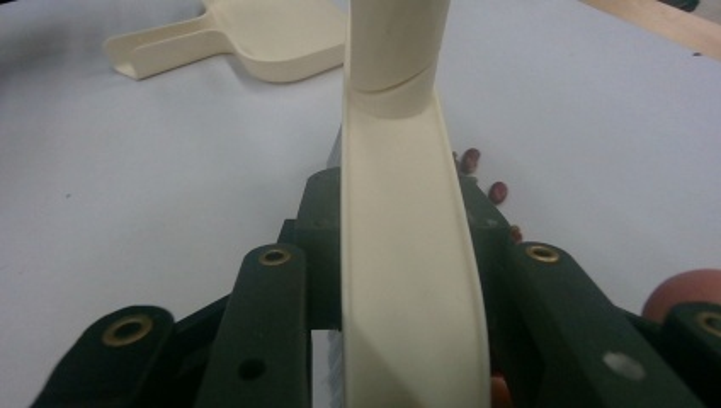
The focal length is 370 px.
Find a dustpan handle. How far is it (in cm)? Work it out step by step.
Location: (148, 51)
Edges: (113, 61), (223, 34)
Span in pixels = √((223 − 113)² + (61 − 34)²) = 113 px
Real span ≈ 8.4 cm
Distance from the camera = focal length × real span ÷ span in pixels = 370 × 8.4 ÷ 113 = 27.5 cm
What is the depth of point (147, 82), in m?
0.27
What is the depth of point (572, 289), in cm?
6.3
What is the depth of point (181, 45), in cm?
26.7
